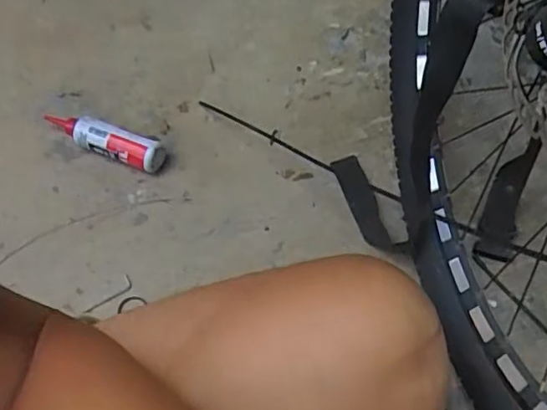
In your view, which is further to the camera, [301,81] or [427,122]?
[301,81]

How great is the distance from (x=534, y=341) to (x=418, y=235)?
0.550 ft

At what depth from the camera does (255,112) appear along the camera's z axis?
0.890 metres

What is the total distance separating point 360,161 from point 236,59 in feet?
0.825

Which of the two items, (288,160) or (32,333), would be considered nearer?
(32,333)

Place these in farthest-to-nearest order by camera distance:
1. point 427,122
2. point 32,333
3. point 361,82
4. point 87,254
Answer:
point 361,82 → point 87,254 → point 427,122 → point 32,333

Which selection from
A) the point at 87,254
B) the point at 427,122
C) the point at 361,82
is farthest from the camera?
the point at 361,82

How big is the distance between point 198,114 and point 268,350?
0.516m

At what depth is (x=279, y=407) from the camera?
371mm

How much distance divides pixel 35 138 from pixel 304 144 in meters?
0.365

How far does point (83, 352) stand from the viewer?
34.7cm

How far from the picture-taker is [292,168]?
759 mm

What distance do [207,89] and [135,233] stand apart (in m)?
0.308

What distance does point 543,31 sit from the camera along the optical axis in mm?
326

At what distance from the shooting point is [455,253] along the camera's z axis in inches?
24.23

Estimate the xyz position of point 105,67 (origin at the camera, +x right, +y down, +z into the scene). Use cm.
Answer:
(-26.0, -21.3, 90.7)

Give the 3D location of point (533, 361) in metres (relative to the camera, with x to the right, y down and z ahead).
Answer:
(0.275, 0.165, 0.621)

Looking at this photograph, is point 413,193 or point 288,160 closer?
point 413,193

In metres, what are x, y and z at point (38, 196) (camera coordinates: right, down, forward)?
(-0.299, -0.011, 0.744)

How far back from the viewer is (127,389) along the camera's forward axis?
1.108 feet

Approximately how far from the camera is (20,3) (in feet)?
3.245

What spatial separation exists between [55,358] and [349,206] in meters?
0.435

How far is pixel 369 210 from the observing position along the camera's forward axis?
0.675m
